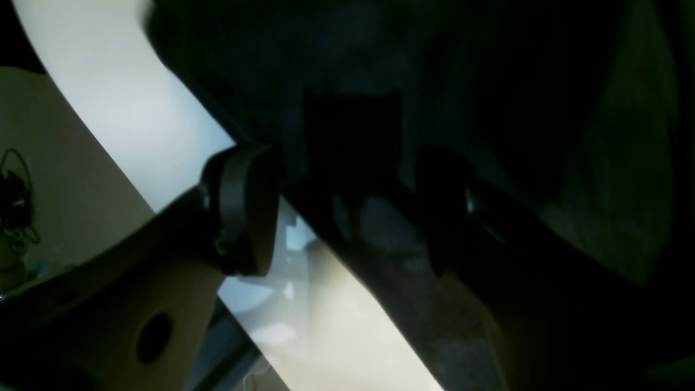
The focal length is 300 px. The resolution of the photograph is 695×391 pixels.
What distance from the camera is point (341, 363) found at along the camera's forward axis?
0.530ft

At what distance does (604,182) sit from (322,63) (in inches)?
4.25

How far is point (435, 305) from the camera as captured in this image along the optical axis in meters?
0.13

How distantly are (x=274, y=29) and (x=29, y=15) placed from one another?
162 millimetres

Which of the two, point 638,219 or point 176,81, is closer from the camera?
point 638,219

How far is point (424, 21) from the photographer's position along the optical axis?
0.10 meters

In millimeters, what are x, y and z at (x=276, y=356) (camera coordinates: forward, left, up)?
(176, 41, -94)

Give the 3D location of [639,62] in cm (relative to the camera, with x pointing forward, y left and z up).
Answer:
(9.1, -8.9, 4.1)

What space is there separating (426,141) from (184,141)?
12.3cm

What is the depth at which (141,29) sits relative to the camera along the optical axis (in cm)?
14.7

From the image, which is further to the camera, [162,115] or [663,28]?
[162,115]

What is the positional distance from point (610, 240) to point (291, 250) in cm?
12.7

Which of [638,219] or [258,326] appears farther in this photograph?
[258,326]

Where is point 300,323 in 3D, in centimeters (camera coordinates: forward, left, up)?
(16.4, 2.5, -6.9)

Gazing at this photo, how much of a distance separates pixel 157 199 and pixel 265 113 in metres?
0.09

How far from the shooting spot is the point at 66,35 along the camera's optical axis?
0.537 ft

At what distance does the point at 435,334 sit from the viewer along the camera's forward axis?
13.8 cm

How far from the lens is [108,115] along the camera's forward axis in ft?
0.55

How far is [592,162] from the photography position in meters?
0.10

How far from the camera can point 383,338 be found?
14.9 cm
